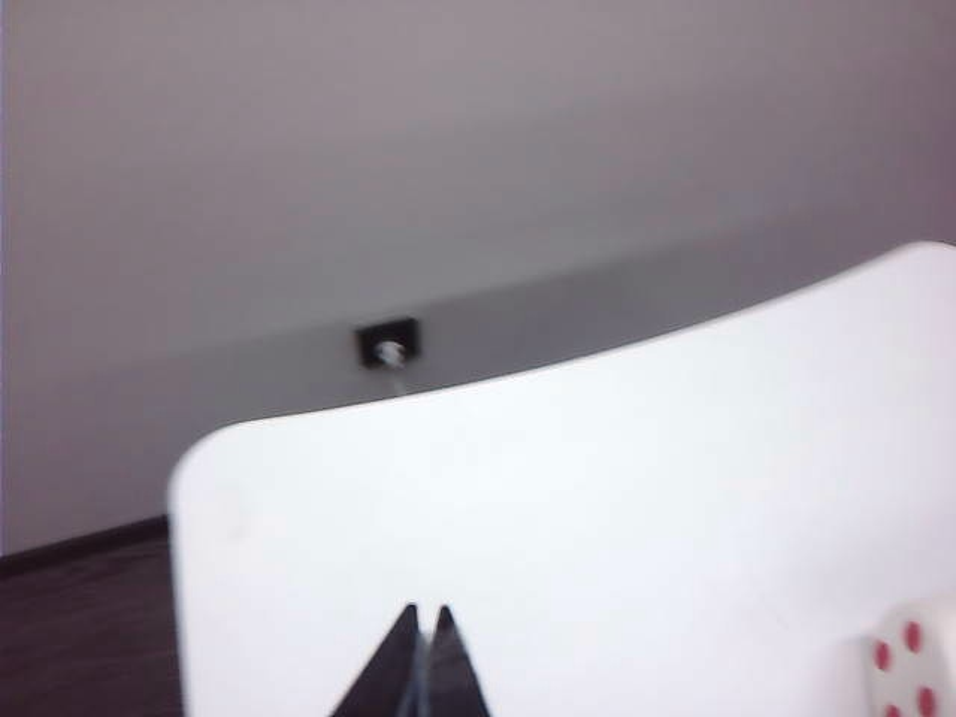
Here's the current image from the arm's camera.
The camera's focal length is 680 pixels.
1. how far till the fingertips are even with the dice located at (914, 663)
a. 27.1 cm
b. 16.5 cm
b.
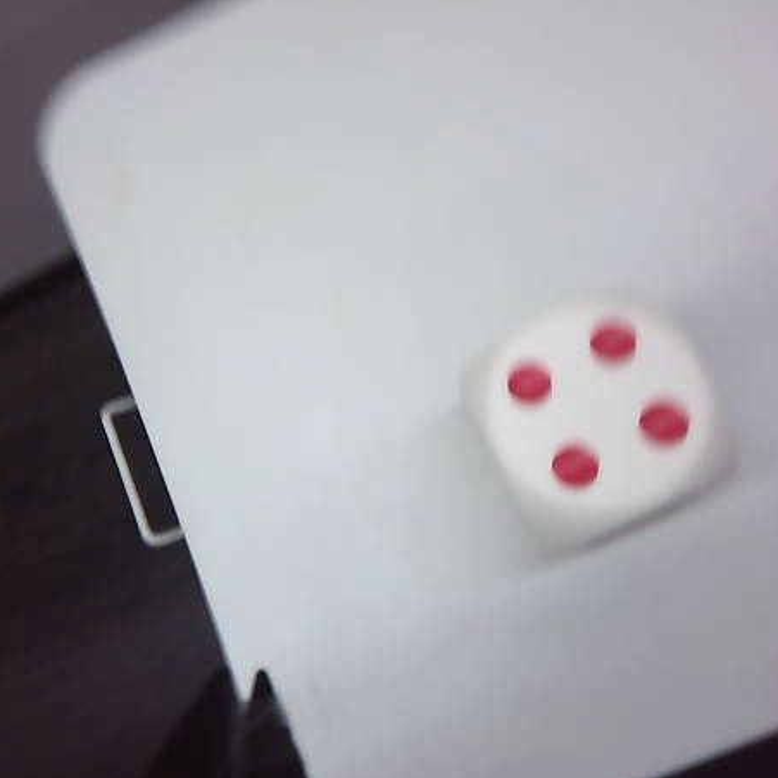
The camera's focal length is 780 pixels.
2. how far till the fingertips are even with the dice
a. 71.8 cm
b. 16.8 cm
c. 34.7 cm
d. 148.6 cm
b.
